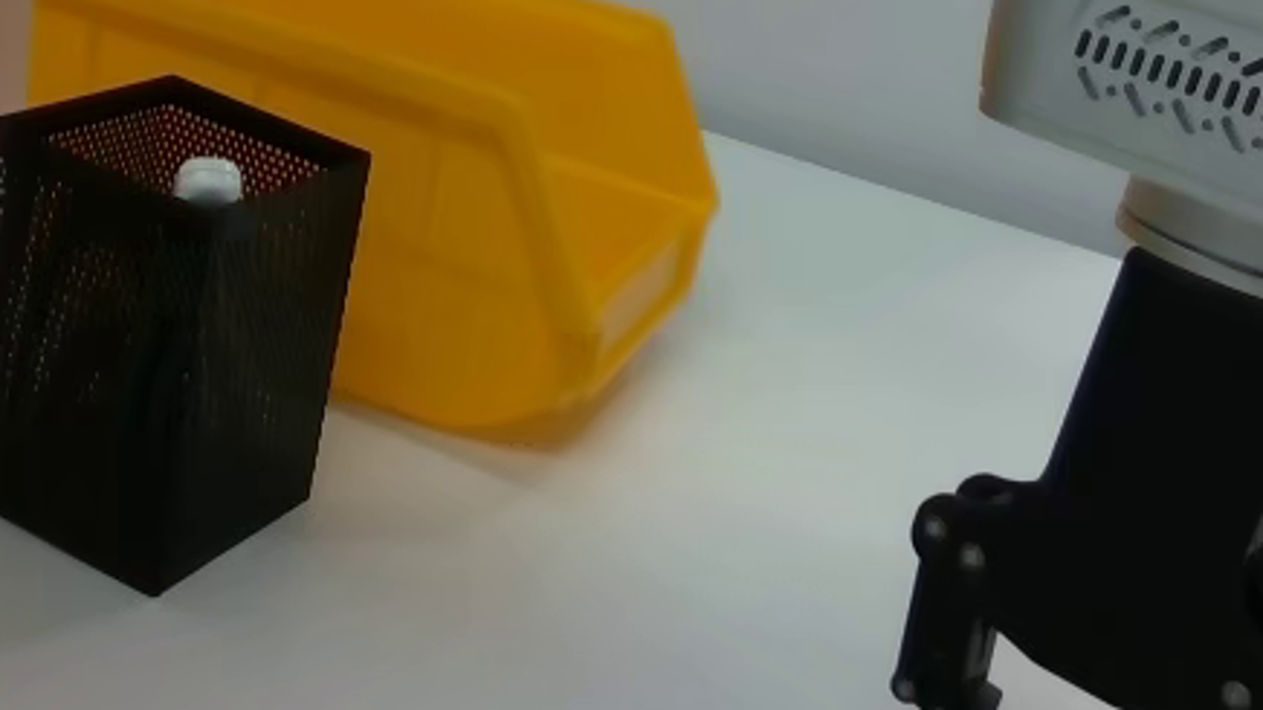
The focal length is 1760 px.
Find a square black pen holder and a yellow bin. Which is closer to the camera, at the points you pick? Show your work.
Square black pen holder: at (154, 326), depth ≈ 43.4 cm
Yellow bin: at (435, 152), depth ≈ 52.7 cm
Comparison: 43.4 < 52.7
Closer: square black pen holder
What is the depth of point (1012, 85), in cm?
33.2
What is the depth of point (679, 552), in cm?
52.8
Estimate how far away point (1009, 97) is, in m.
0.33
